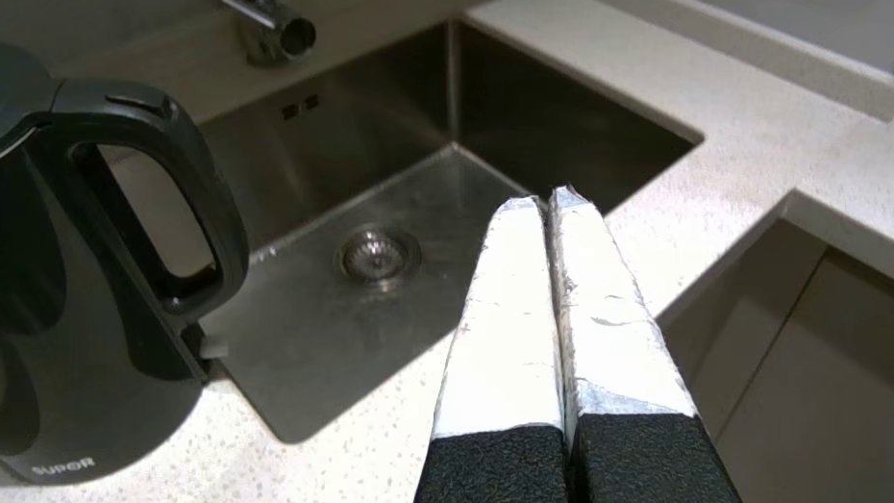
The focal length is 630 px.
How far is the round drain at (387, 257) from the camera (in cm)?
80.1
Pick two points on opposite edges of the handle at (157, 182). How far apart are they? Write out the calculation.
True size ≈ 6.9 cm
Endpoints: (90, 225), (208, 151)
Size in pixels = √((208 − 90)² + (225 − 151)²) = 139 px
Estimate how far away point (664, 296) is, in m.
0.508
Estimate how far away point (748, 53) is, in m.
0.741
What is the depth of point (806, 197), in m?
0.598
